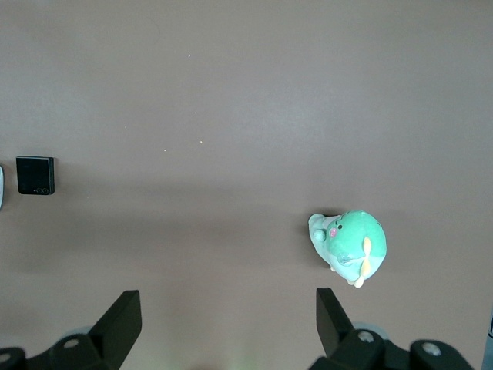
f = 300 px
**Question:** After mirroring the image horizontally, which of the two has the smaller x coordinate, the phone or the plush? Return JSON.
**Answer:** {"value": "the plush"}

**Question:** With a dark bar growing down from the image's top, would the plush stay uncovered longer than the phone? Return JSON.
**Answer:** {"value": "yes"}

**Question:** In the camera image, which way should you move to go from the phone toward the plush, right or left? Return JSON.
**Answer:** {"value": "right"}

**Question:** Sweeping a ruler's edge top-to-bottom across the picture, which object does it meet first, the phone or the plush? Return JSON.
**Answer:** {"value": "the phone"}

